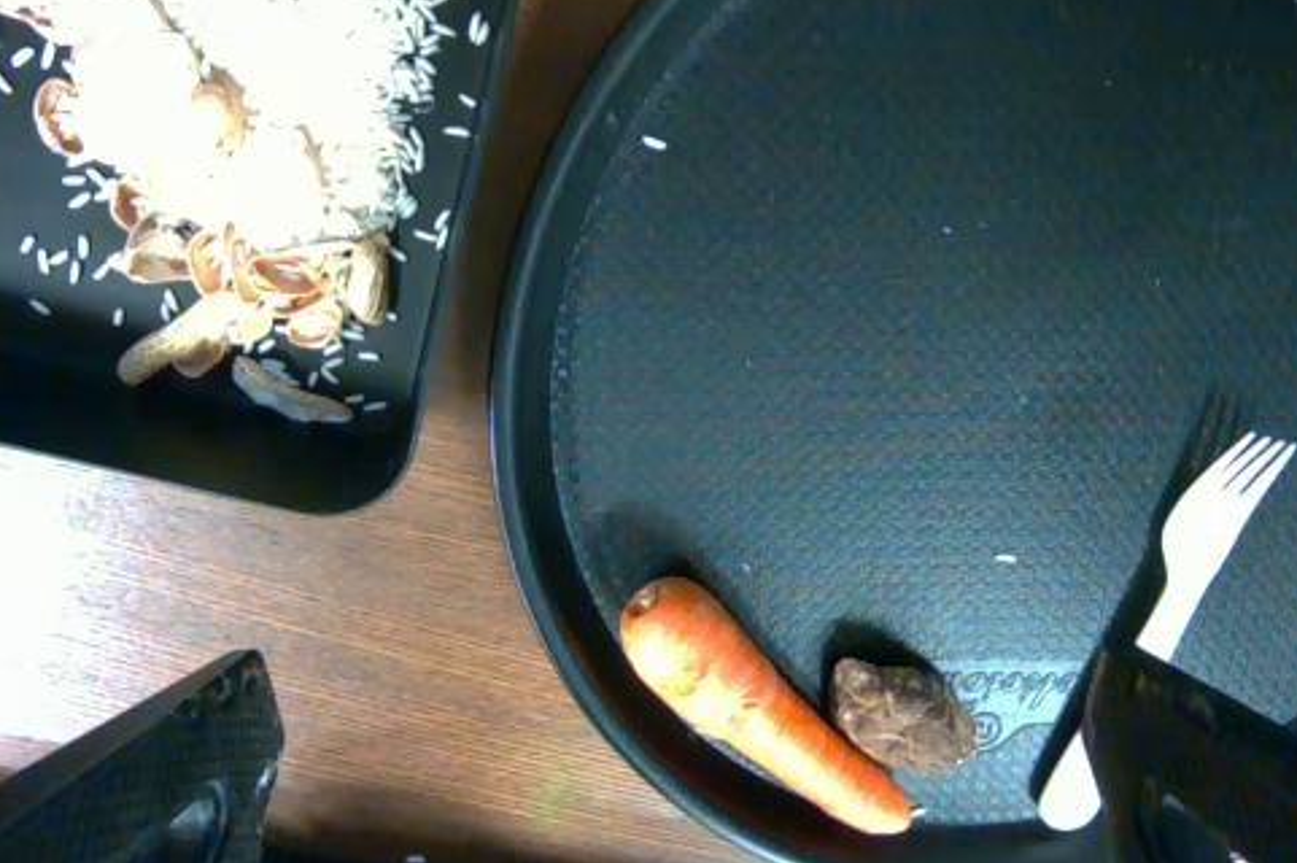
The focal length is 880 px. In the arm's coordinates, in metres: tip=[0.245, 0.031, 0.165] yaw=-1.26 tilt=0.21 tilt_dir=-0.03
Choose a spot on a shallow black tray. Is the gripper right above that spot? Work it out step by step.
Shallow black tray: at (20, 387)
Going straight down, the gripper lands at: (648, 349)
Gap right in the picture: about -0.174 m
Gap up in the picture: about -0.006 m
Picture right, in the arm's axes = (cos(yaw), sin(yaw)) = (cos(-1.26), sin(-1.26)) = (0.306, -0.952)
Picture up, in the arm's axes = (-sin(yaw), cos(yaw)) = (0.952, 0.306)
Move = gap right * picture right + gap up * picture up = -0.174 * (0.306, -0.952) + (-0.006) * (0.952, 0.306) = (-0.059, 0.164) m
New position = tip + move = (0.245, 0.031) + (-0.059, 0.164) = (0.186, 0.195) m
Length of the move = sqrt((-0.059)^2 + 0.164^2) = 0.174 m
Lined up (within 0.02 m)? 0.174 >= 0.02, so no
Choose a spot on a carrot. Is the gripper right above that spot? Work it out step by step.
Carrot: at (697, 656)
Going straight down, the gripper lands at: (648, 349)
Gap right in the picture: about 0.013 m
Gap up in the picture: about -0.086 m
Picture right, in the arm's axes = (cos(yaw), sin(yaw)) = (cos(-1.26), sin(-1.26)) = (0.306, -0.952)
Picture up, in the arm's axes = (-sin(yaw), cos(yaw)) = (0.952, 0.306)
Move = gap right * picture right + gap up * picture up = 0.013 * (0.306, -0.952) + (-0.086) * (0.952, 0.306) = (-0.078, -0.039) m
New position = tip + move = (0.245, 0.031) + (-0.078, -0.039) = (0.167, -0.008) m
Length of the move = sqrt((-0.078)^2 + (-0.039)^2) = 0.087 m
Lined up (within 0.02 m)? 0.087 >= 0.02, so no
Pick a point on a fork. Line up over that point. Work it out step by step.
Fork: at (1212, 513)
Going straight down, the gripper lands at: (648, 349)
Gap right in the picture: about 0.190 m
Gap up in the picture: about -0.060 m
Picture right, in the arm's axes = (cos(yaw), sin(yaw)) = (cos(-1.26), sin(-1.26)) = (0.306, -0.952)
Picture up, in the arm's axes = (-sin(yaw), cos(yaw)) = (0.952, 0.306)
Move = gap right * picture right + gap up * picture up = 0.190 * (0.306, -0.952) + (-0.060) * (0.952, 0.306) = (0.001, -0.199) m
New position = tip + move = (0.245, 0.031) + (0.001, -0.199) = (0.246, -0.168) m
Length of the move = sqrt(0.001^2 + (-0.199)^2) = 0.199 m
Lined up to begin with (within 0.02 m)? 0.199 >= 0.02, so no
